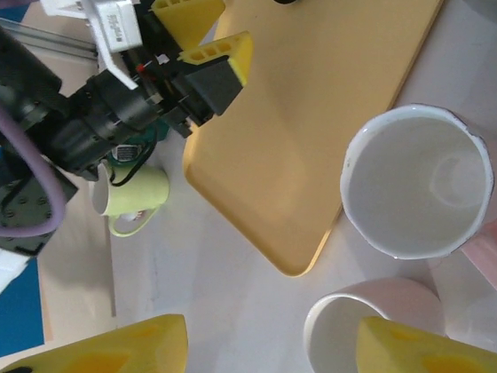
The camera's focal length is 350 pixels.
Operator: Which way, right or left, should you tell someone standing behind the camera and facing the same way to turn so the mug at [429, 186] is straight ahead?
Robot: Right
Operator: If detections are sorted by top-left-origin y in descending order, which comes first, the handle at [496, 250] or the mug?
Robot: The handle
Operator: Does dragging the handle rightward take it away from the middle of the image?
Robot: Yes
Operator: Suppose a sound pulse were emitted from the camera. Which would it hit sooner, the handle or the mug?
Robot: The handle
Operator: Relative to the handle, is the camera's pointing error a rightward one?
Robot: No
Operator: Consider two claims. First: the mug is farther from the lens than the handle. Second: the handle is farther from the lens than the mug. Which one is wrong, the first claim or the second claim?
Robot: The second claim
